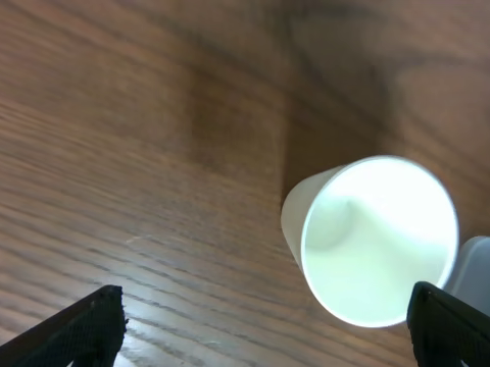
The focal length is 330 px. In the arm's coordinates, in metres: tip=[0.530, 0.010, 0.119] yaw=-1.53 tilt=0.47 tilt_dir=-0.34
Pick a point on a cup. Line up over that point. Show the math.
Cup: pixel (370, 217)
Where the gripper would land: (222, 229)
Error right in the image: about 0.094 m
Error up in the image: about 0.010 m
Image right, in the arm's axes = (cos(yaw), sin(yaw)) = (cos(-1.53), sin(-1.53)) = (0.041, -0.999)
Image up, in the arm's axes = (-sin(yaw), cos(yaw)) = (0.999, 0.041)
Move = error right * image right + error up * image up = 0.094 * (0.041, -0.999) + 0.010 * (0.999, 0.041) = (0.014, -0.093) m
Goal = tip + move = (0.530, 0.010) + (0.014, -0.093) = (0.544, -0.083) m
Length of the move = sqrt(0.014^2 + (-0.093)^2) = 0.094 m
Lined up before moving (within 0.02 m)? 0.094 >= 0.02, so no
